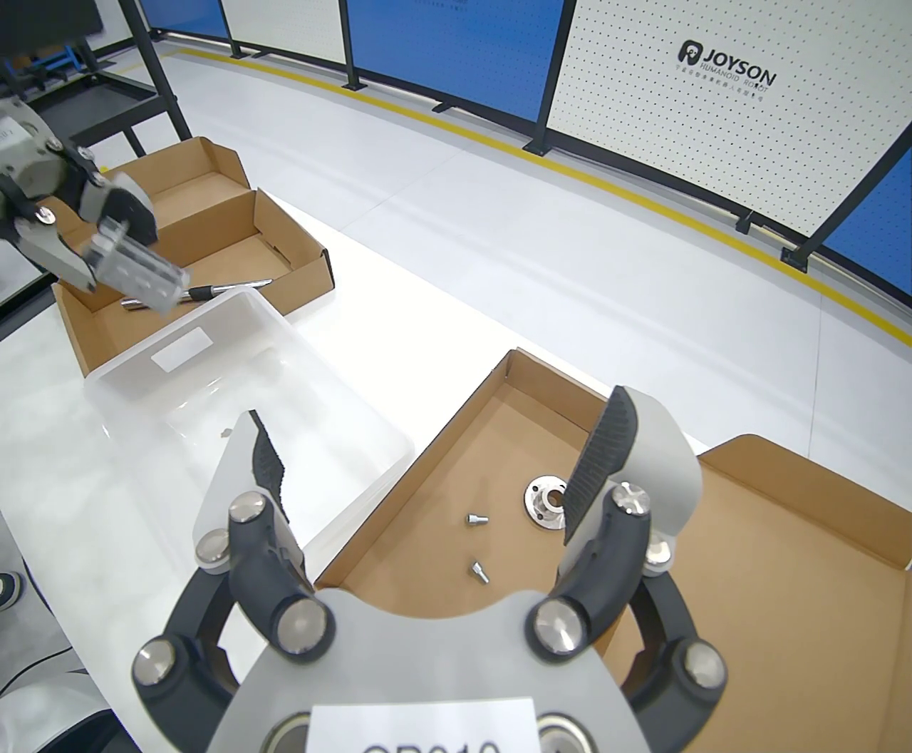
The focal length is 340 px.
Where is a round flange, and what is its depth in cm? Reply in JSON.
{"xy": [541, 498], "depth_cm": 35.1}
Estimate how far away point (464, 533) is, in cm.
33.8
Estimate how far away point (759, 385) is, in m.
0.99
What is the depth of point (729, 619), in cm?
25.3
